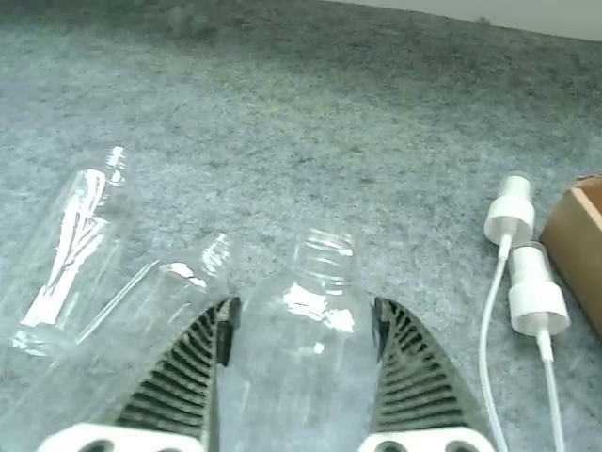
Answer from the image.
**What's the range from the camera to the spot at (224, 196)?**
25.0 cm

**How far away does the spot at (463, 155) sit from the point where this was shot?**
27.1 cm

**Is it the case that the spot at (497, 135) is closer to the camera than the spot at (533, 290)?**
No

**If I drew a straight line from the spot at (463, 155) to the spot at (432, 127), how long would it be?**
3.2 cm

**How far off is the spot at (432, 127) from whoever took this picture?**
28.8 cm

